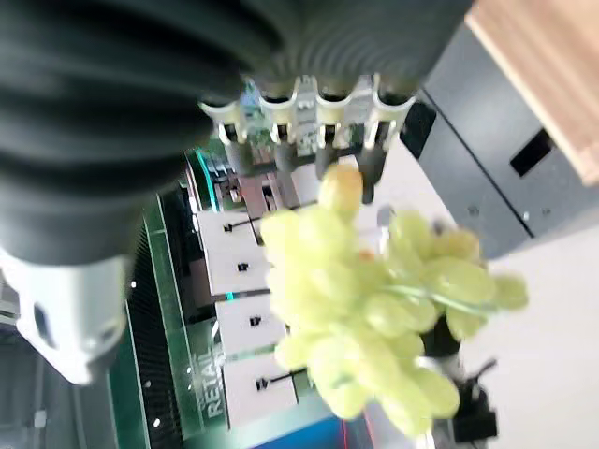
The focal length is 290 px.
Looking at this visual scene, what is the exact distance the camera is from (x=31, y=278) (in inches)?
3.56

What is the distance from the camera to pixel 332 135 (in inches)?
5.81

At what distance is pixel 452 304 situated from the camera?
142 millimetres

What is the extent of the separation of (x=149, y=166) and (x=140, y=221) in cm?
3.3

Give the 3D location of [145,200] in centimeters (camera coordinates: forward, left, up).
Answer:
(7.3, 3.5, 1.0)

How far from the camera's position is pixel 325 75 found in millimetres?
73

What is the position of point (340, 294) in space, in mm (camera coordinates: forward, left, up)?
(139, -26, -26)

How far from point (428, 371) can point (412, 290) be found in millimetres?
43

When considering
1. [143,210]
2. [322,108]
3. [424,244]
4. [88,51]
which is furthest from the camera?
[424,244]

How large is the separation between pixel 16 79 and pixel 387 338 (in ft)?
0.48

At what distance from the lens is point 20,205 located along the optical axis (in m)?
0.07

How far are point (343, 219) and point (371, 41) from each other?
8.3 cm

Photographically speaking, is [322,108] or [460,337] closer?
[322,108]

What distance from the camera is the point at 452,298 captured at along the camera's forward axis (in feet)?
0.45

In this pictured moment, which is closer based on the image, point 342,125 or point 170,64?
point 170,64

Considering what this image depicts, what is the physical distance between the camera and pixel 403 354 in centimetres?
13.8

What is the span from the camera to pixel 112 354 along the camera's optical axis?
12.5cm

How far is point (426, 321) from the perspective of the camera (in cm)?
13.6

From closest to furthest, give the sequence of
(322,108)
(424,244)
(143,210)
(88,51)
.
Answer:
(88,51) → (143,210) → (322,108) → (424,244)

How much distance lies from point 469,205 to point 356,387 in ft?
2.45

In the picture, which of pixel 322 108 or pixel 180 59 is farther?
pixel 322 108

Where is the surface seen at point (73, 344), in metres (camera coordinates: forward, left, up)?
(0.110, 0.079, -0.039)

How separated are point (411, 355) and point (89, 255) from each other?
5.45 inches
